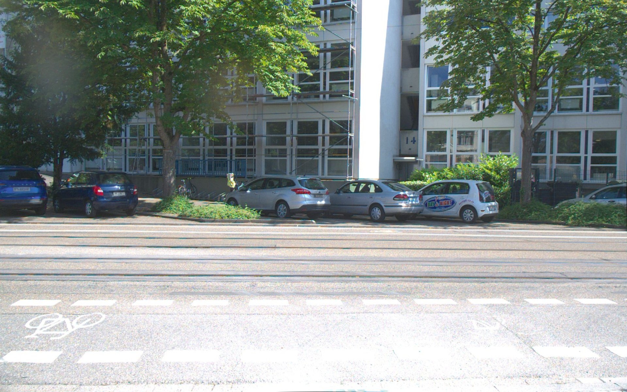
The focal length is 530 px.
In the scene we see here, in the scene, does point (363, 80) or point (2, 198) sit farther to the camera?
point (363, 80)

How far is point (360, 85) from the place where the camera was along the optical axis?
85.8 ft

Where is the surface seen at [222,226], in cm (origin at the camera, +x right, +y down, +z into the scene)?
(-292, 97, 1602)

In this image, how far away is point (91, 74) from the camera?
1968 cm

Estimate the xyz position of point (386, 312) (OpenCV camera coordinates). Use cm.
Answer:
(79, 133, 616)

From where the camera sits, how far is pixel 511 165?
84.4 ft

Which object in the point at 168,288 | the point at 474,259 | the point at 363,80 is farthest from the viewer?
the point at 363,80

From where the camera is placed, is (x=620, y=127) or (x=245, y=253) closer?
(x=245, y=253)

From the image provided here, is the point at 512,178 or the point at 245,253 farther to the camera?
the point at 512,178

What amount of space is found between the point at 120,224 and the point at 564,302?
13197 millimetres

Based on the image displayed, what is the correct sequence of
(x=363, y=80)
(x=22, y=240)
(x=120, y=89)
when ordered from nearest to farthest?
(x=22, y=240)
(x=120, y=89)
(x=363, y=80)

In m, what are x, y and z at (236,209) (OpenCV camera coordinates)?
(-2.70, 0.54, 17.28)

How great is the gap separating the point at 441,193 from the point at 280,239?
8.65 m

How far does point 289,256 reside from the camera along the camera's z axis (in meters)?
9.81

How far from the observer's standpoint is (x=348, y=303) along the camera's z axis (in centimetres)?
653

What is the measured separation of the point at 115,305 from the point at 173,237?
6295 millimetres

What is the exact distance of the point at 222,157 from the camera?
96.3ft

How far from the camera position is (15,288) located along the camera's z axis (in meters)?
7.08

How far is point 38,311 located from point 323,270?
4111 mm

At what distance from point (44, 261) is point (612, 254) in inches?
426

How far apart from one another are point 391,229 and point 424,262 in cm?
612

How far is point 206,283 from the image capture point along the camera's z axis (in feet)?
24.4

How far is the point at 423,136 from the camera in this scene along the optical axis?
3206 centimetres
